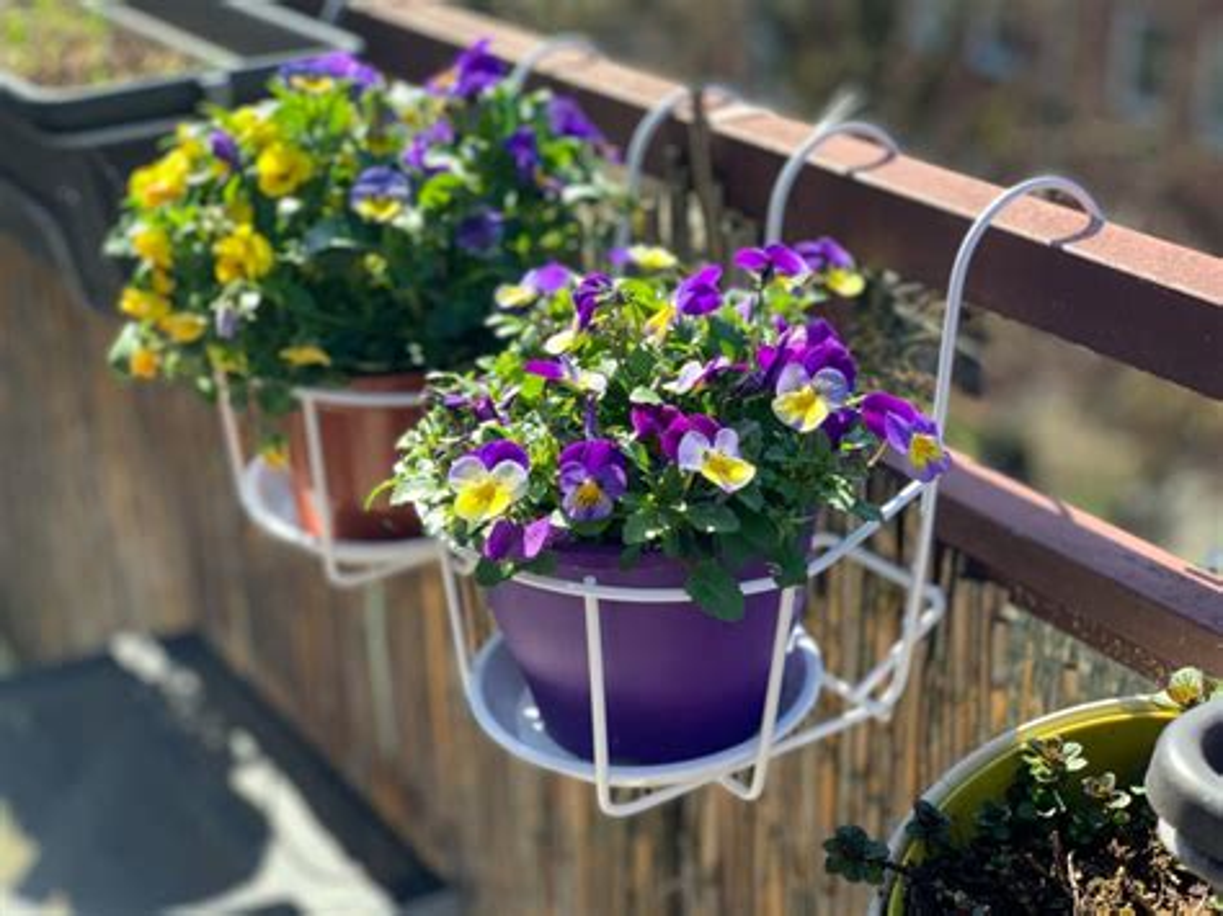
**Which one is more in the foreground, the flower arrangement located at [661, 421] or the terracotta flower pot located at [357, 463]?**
flower arrangement

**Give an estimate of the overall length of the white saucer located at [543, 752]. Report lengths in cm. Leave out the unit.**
16

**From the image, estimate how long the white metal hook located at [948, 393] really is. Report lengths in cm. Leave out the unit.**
25

